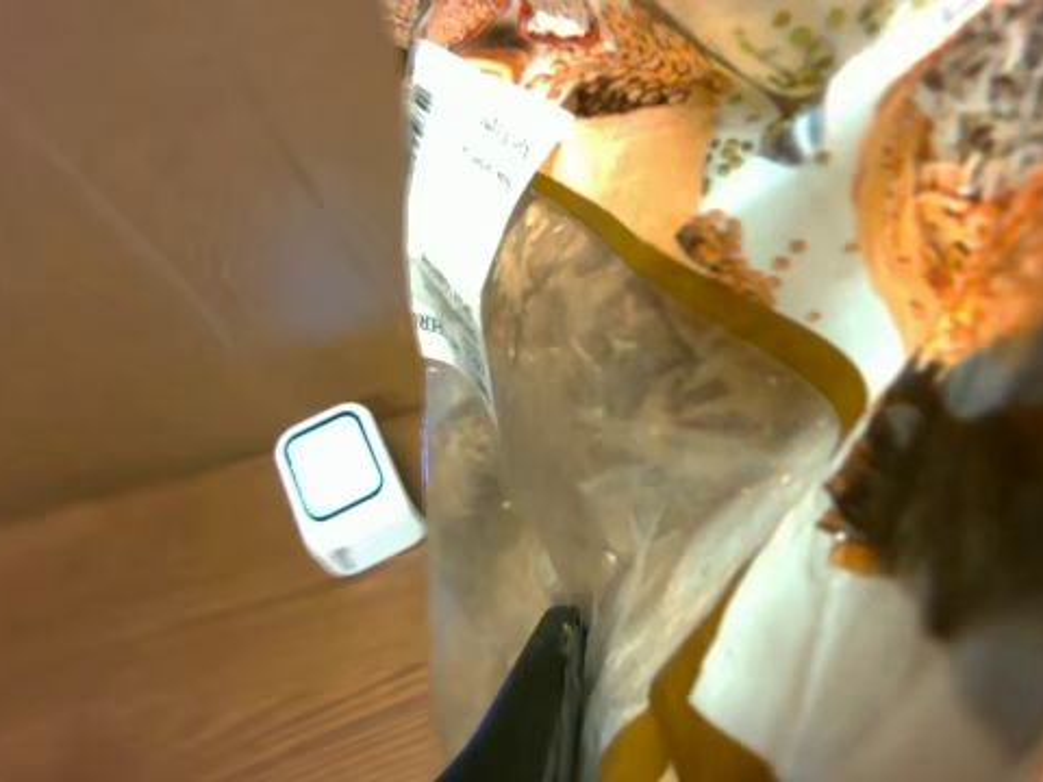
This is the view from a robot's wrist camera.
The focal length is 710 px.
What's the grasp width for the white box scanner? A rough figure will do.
9 centimeters

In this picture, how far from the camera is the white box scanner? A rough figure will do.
60 centimeters

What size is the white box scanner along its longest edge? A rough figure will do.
14 centimeters

